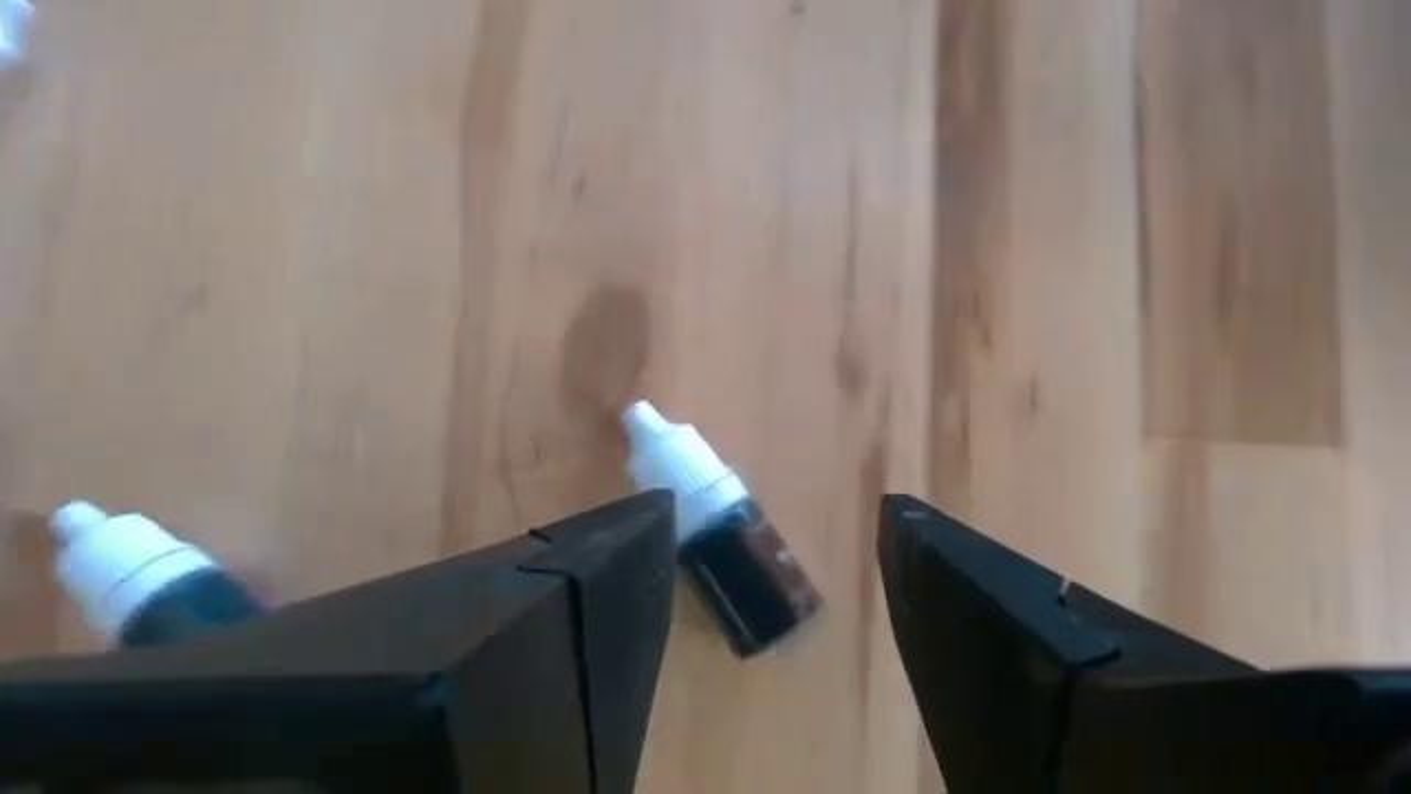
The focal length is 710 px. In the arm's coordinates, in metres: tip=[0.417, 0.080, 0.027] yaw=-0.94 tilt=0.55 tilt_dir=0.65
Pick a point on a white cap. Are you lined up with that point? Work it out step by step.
White cap: at (686, 468)
Where the gripper would land: (779, 520)
Error right in the picture ≈ -0.017 m
Error up in the picture ≈ 0.010 m
Picture right, in the arm's axes = (cos(yaw), sin(yaw)) = (cos(-0.94), sin(-0.94)) = (0.590, -0.808)
Picture up, in the arm's axes = (-sin(yaw), cos(yaw)) = (0.808, 0.590)
Move = error right × picture right + error up × picture up = -0.017 × (0.590, -0.808) + 0.010 × (0.808, 0.590) = (-0.002, 0.020) m
Target = tip + move = (0.417, 0.080) + (-0.002, 0.020) = (0.415, 0.100) m
Length of the move = √((-0.002)² + 0.020²) = 0.02010 m
Lined up (within 0.02 m)? 0.02010 ≥ 0.02, so no
